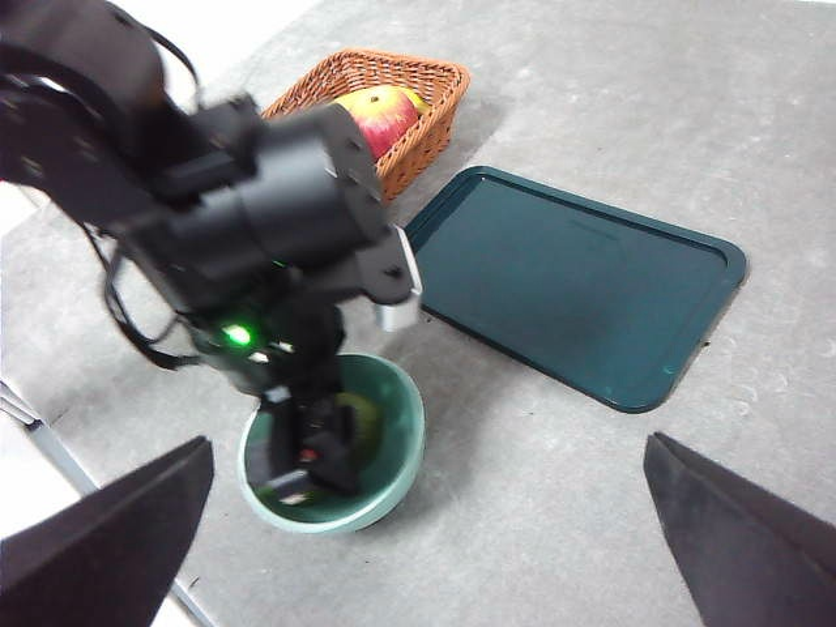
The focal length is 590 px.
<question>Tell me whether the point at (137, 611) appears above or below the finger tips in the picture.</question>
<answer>below</answer>
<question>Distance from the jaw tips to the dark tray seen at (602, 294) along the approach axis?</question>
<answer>~12.5 inches</answer>
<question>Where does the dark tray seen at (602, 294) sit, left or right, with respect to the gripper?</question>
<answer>right</answer>
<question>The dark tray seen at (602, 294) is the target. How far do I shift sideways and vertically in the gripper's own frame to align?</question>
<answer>5.2 inches to the right, 3.1 inches down</answer>
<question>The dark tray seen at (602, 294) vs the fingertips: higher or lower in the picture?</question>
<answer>higher</answer>
